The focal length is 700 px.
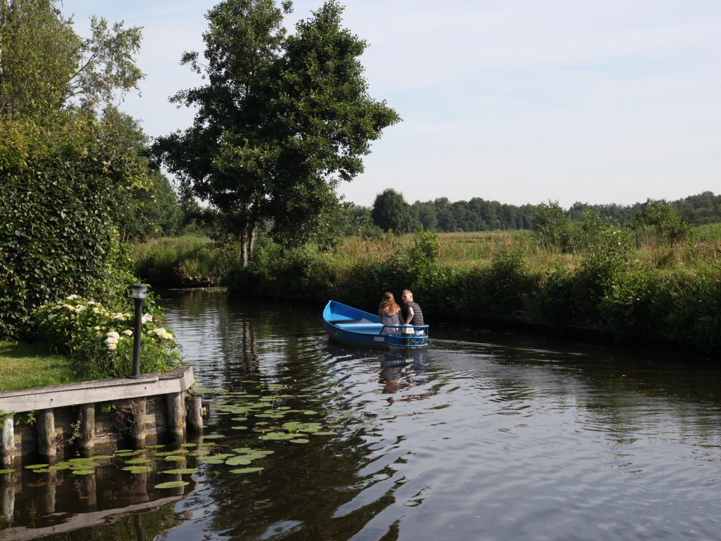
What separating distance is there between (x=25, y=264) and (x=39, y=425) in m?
4.63

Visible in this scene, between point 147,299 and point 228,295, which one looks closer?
point 147,299

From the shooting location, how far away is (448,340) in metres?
20.4

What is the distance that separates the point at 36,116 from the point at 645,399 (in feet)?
65.9

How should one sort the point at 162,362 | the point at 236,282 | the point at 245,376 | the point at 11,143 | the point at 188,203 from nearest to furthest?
the point at 162,362 → the point at 11,143 → the point at 245,376 → the point at 236,282 → the point at 188,203

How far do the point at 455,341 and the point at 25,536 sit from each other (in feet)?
48.6

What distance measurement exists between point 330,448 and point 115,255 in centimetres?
701

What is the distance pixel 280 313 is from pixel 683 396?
20284mm

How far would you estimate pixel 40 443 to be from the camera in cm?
865

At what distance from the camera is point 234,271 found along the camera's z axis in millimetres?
41455

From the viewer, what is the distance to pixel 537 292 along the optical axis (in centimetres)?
2279

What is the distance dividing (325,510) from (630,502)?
317 centimetres

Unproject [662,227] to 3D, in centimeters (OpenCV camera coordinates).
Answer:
(1189, -170, 2776)

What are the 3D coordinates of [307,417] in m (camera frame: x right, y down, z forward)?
(-0.85, 2.34, 11.22)

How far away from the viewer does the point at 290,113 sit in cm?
3514

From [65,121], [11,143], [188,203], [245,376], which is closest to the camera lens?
[11,143]

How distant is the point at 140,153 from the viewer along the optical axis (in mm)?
39131

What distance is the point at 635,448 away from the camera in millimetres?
9203

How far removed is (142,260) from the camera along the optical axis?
50643 millimetres

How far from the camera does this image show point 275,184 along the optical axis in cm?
3603

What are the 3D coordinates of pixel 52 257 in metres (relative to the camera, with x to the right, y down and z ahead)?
(-5.60, -0.23, 12.67)

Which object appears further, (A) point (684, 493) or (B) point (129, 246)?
(B) point (129, 246)

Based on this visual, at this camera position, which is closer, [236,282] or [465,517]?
[465,517]
